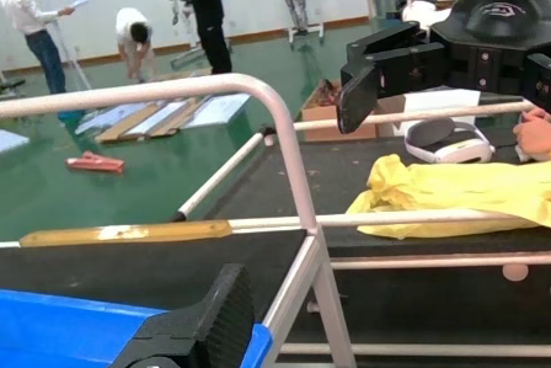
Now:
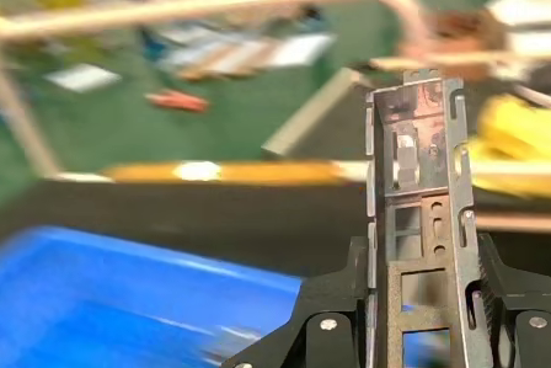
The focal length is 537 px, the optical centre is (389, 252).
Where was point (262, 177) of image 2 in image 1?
[164, 236]
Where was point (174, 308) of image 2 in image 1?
[81, 347]
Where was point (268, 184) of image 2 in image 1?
[169, 241]
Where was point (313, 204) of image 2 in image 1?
[206, 257]
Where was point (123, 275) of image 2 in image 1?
[36, 323]
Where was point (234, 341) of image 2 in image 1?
out of view
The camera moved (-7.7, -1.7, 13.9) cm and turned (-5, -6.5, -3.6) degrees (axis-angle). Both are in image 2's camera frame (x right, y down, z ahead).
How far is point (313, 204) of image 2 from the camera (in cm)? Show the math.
Match in image 1: (206, 257)
Lens distortion: small
Without the rotation = (206, 257) rotated by (5, 6.5, 3.6) degrees = (273, 201)
Parallax in x = 273 - 313 = -40 px
Pixels from centre = 273 - 389 = -116 px
Depth = (focal length * move right - pixels from centre * move ahead) / parallax = (537 * (-7.7) - (-116) * 13.9) / (-40) = (-4134.9 - (-1612.4)) / (-40) = -2522.5 / (-40) = 63.1 cm
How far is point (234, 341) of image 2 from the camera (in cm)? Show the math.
Match in image 1: out of view, so can't triangulate
Depth by eye: about 43.8 cm
